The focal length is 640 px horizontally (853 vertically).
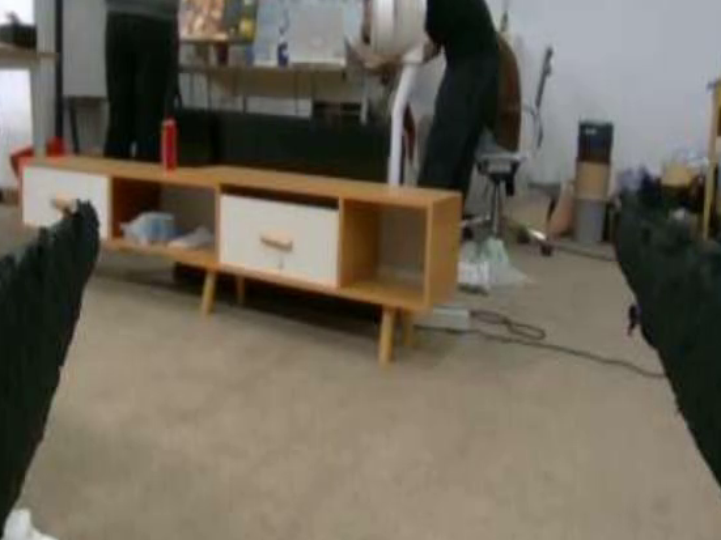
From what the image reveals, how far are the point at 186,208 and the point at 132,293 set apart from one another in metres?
0.334

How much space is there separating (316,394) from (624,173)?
3090 millimetres

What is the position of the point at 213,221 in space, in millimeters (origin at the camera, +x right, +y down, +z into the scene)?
(-529, -133, 2245)

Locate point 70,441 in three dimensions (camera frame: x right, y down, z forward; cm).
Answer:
(-62.8, 27.7, 133.7)

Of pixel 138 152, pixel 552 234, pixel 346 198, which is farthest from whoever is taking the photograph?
pixel 552 234

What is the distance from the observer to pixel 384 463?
1.389 m

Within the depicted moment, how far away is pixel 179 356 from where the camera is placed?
1.829 metres

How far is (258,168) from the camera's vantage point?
7.504ft

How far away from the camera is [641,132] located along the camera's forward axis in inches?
159.32

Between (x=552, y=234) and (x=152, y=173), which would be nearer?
(x=152, y=173)

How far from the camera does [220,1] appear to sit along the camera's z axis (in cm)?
340.8

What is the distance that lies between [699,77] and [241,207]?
3088mm

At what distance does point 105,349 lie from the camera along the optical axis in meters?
1.820

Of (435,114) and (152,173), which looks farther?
(435,114)

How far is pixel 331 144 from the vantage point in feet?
7.285

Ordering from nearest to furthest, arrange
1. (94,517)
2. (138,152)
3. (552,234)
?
1. (94,517)
2. (138,152)
3. (552,234)

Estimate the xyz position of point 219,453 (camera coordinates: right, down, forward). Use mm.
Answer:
(-304, 292, 1353)

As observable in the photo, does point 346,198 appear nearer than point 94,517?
No

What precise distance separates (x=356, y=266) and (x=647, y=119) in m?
2.775

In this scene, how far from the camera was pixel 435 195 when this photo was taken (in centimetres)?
190.9

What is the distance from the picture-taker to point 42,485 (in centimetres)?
118.1

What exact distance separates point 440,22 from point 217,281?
1483mm

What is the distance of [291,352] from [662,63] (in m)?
3.083
